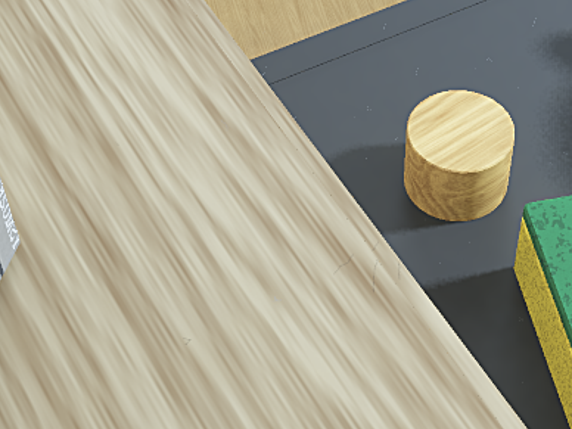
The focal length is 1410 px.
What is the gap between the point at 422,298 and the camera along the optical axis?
0.966 ft

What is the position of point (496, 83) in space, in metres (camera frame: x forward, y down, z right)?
(0.596, -0.056, 0.090)

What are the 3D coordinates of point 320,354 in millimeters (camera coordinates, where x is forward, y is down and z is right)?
(287, 28, 7)

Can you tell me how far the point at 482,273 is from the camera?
0.54 metres

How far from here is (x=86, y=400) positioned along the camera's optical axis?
283mm

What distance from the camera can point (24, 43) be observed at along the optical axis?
0.34 meters

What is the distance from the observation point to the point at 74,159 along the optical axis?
1.050ft

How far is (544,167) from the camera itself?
568 millimetres

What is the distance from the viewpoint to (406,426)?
0.28m

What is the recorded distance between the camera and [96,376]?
0.939 ft

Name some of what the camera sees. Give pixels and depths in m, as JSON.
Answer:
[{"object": "cylinder", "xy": [457, 155], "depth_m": 0.532}]

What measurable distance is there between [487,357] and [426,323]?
0.23m
